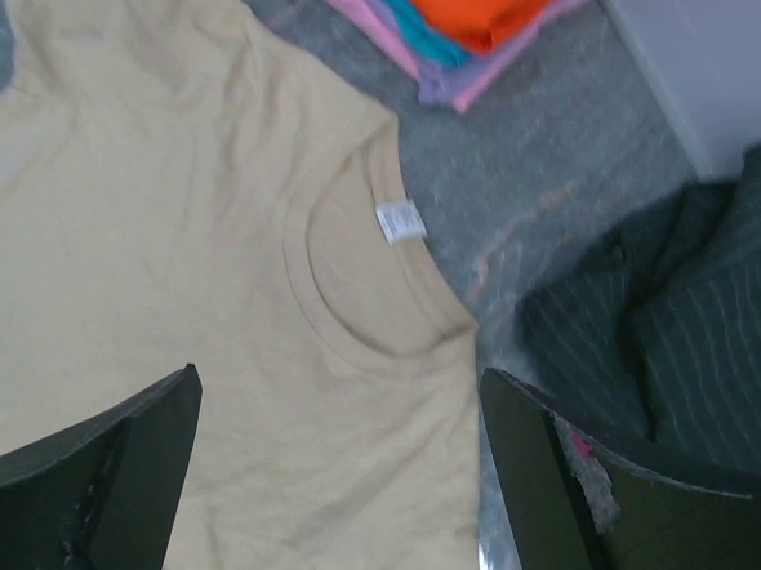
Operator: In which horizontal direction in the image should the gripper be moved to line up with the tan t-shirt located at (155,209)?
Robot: left
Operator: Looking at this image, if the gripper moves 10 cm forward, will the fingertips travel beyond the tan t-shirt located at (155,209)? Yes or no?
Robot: no
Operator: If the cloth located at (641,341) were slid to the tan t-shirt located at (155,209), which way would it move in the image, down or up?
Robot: up
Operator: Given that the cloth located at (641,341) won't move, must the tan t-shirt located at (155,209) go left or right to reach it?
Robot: right
